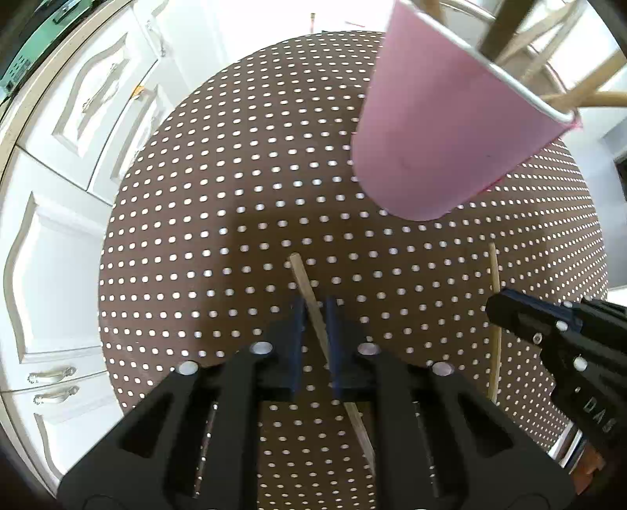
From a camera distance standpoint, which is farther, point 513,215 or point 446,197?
point 513,215

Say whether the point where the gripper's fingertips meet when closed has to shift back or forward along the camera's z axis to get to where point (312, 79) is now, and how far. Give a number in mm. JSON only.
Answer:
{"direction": "forward", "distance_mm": 25}

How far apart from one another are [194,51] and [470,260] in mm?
938

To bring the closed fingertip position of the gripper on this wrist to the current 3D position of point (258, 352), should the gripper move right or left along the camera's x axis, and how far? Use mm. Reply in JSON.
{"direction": "left", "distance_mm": 19}

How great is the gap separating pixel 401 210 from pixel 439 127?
62 millimetres

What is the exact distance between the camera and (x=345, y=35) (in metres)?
0.17

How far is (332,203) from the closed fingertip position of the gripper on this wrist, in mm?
57

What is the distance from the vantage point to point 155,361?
10.8 cm

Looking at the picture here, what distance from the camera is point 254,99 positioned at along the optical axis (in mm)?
148

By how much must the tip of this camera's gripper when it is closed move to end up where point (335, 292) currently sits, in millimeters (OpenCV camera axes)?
(11, -9, -9)

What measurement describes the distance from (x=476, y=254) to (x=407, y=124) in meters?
0.10

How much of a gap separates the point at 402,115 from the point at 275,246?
0.288ft

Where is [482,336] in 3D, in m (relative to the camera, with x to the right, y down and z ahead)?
(0.106, 0.059, 0.118)

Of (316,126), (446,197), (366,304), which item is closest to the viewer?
(446,197)

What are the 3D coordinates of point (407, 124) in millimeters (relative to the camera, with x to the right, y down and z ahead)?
(35, -44, 78)

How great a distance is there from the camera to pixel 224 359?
11.2cm

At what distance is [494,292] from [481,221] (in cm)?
4.9

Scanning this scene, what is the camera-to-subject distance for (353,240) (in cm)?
12.8

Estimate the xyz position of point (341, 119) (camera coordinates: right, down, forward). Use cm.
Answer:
(1.7, -8.2, 14.6)

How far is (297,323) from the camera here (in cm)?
9.4

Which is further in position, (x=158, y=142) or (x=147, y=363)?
(x=158, y=142)

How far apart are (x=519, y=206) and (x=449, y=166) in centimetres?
12.4

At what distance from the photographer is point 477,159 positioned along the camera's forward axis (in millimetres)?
69

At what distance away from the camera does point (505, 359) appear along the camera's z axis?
0.373 feet

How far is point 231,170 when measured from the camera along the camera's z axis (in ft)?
0.44

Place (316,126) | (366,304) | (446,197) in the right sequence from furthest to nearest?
(316,126), (366,304), (446,197)

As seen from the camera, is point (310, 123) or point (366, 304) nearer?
point (366, 304)
